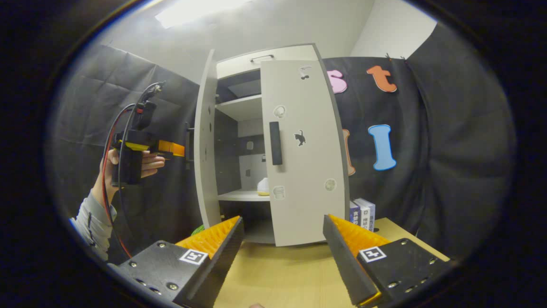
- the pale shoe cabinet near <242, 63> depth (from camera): 0.619 m
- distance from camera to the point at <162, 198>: 0.778 m
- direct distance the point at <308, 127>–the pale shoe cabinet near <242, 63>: 0.502 m
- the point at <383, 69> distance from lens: 0.747 m
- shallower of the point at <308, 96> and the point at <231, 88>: the point at <308, 96>
